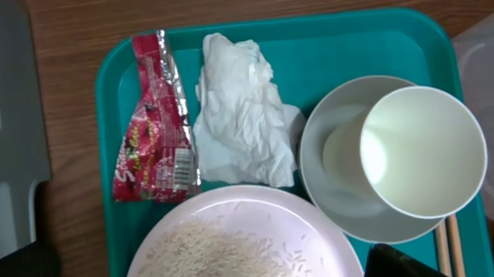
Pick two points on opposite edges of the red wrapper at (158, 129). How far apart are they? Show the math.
True span ≈ 13.1 cm
Edges: (156, 202), (162, 30)
Span in pixels = √((162 − 156)² + (202 − 30)²) = 172 px
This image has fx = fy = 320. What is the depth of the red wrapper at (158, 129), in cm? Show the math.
Distance = focal length × true span ÷ span in pixels = 320 × 13.1 ÷ 172 = 24.4 cm
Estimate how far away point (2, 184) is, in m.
0.21
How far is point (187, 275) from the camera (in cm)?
25.0
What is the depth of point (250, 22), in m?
0.27
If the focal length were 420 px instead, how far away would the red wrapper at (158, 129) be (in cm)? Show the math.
Distance = focal length × true span ÷ span in pixels = 420 × 13.1 ÷ 172 = 32.0 cm
